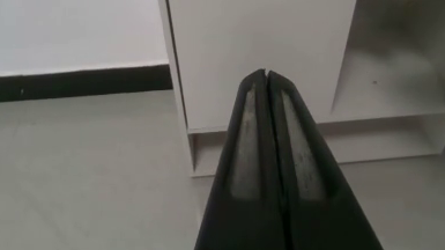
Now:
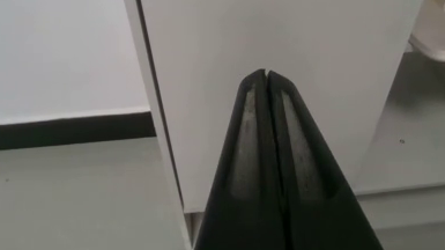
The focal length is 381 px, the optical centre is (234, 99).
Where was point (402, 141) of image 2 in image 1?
[375, 81]
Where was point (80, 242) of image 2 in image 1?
[101, 170]
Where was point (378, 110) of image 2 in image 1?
[346, 34]
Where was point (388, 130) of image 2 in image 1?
[364, 72]
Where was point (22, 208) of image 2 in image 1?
[49, 145]
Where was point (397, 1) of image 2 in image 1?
out of view
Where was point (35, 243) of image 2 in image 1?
[62, 170]
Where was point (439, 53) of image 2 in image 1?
out of view
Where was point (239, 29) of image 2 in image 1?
out of view
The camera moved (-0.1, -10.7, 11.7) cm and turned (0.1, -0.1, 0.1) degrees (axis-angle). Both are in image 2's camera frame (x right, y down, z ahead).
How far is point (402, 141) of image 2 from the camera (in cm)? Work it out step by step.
Same point in image 1: (375, 81)
Lens distortion: small
Without the rotation = (375, 81) rotated by (-0.1, 0.1, -0.1) degrees = (376, 81)
Shift in y = 81 - 141 = -60 px
Pixels from centre = 81 - 99 = -18 px
Depth = (focal length * move down - pixels from centre * move ahead) / shift = (381 * (-10.7) - (-18) * 11.7) / (-60) = (-4076.7 - (-210.6)) / (-60) = -3866.1 / (-60) = 64.4 cm
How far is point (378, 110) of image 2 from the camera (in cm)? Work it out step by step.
Same point in image 1: (346, 34)
Lens distortion: small
Without the rotation = (346, 34) rotated by (-0.1, 0.1, -0.1) degrees = (347, 34)
Shift in y = 34 - 110 = -76 px
Pixels from centre = 34 - 99 = -65 px
Depth = (focal length * move down - pixels from centre * move ahead) / shift = (381 * (-10.7) - (-65) * 11.7) / (-76) = (-4076.7 - (-760.5)) / (-76) = -3316.2 / (-76) = 43.6 cm
